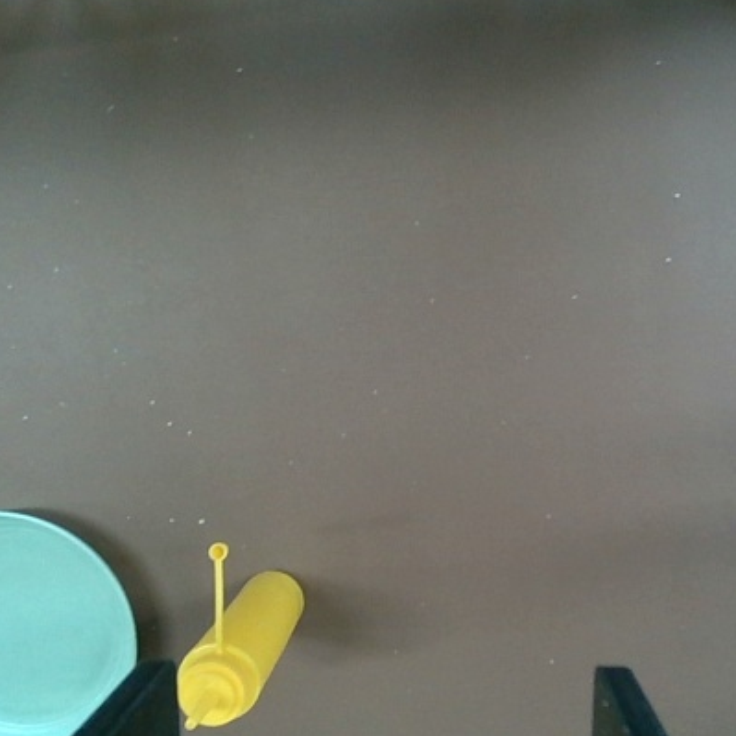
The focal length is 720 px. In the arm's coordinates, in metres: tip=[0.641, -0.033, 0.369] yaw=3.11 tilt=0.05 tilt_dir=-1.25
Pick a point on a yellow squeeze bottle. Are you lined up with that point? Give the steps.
Yellow squeeze bottle: pixel (224, 672)
Spot straight below the gripper: (430, 469)
Error right in the picture ≈ -0.115 m
Error up in the picture ≈ -0.098 m
Picture right, in the arm's axes = (cos(yaw), sin(yaw)) = (cos(3.11), sin(3.11)) = (-1.000, 0.032)
Picture up, in the arm's axes = (-sin(yaw), cos(yaw)) = (-0.032, -1.000)
Move = error right · picture right + error up · picture up = -0.115 · (-1.000, 0.032) + (-0.098) · (-0.032, -1.000) = (0.118, 0.094) m
Goal = tip + move = (0.641, -0.033) + (0.118, 0.094) = (0.759, 0.061) m
Length of the move = √(0.118² + 0.094²) = 0.151 m
Lined up (within 0.02 m)? 0.151 ≥ 0.02, so no
